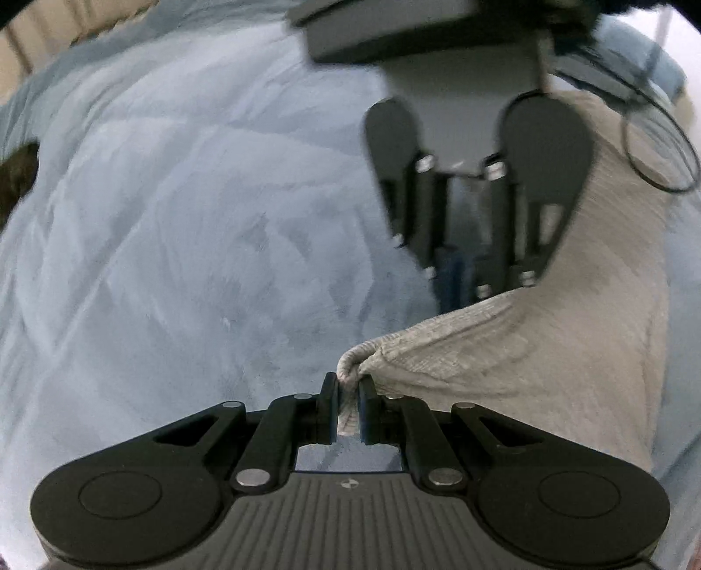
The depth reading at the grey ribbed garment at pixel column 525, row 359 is 17.2 cm.
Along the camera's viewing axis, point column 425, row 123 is 14.6 cm out.
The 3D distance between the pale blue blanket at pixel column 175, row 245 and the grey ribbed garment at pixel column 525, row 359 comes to 26.3 cm.
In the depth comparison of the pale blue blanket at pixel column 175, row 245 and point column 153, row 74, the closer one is the pale blue blanket at pixel column 175, row 245.
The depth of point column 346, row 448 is 17.5 cm.
